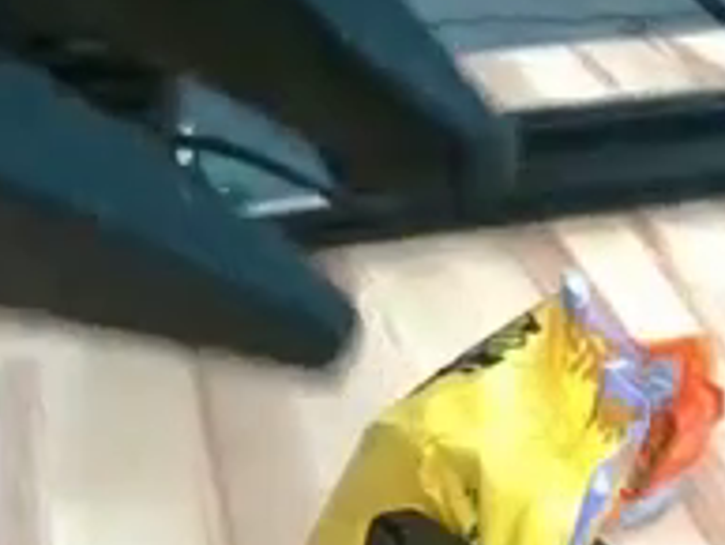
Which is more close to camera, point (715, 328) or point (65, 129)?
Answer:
Point (65, 129)
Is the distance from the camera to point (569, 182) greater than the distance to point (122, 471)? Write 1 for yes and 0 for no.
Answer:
1
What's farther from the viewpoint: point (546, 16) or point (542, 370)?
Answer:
Point (546, 16)
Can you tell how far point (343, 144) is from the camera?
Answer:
About 4.8 inches
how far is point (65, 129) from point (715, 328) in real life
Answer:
About 15.8 inches
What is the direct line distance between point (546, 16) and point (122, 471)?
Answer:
About 104.8 inches
